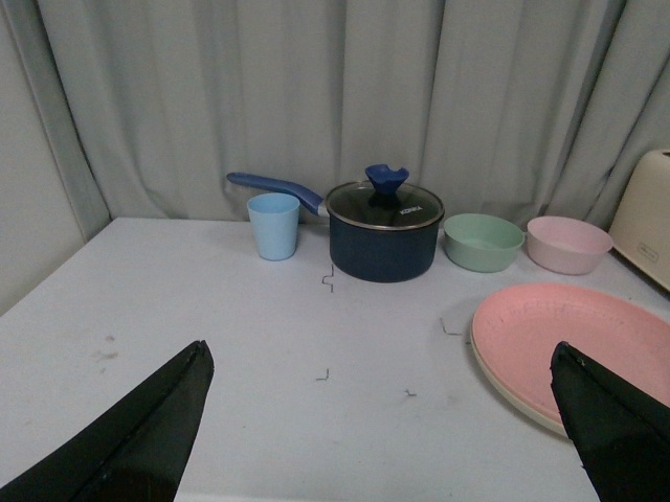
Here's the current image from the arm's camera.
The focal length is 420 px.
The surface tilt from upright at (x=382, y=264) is 6°.
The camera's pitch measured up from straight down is 60°.
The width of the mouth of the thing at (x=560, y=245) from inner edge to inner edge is 4.5 inches.
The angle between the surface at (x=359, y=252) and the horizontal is 85°.
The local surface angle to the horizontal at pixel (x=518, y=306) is 36°.
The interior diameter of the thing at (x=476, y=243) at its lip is 4.5 inches.
